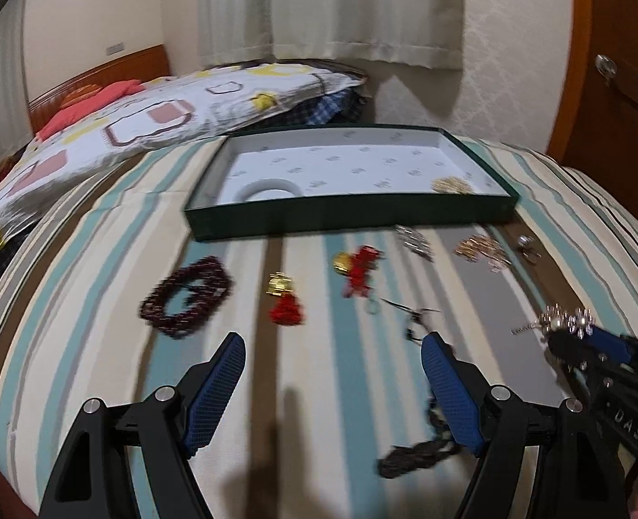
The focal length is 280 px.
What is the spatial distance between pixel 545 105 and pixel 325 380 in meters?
0.96

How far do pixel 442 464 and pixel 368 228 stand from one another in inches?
7.76

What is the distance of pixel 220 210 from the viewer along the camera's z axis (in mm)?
222

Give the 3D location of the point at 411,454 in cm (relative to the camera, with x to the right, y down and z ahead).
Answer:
(4.4, 9.5, 10.7)

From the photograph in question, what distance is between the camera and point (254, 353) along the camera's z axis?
16.3 centimetres

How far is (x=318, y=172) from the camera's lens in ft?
1.09

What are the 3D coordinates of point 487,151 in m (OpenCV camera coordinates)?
(0.290, -0.191, 0.397)

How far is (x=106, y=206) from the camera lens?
310 millimetres

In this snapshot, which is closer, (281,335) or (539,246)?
(281,335)

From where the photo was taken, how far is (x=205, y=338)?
0.557 ft

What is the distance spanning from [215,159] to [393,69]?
0.88m

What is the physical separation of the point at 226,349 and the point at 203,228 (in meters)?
0.16

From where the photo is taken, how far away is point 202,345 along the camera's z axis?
166 mm

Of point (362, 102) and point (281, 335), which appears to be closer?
point (281, 335)

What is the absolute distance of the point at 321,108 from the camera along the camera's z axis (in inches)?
33.40

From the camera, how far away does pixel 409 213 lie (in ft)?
0.79

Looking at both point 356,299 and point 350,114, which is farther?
point 350,114
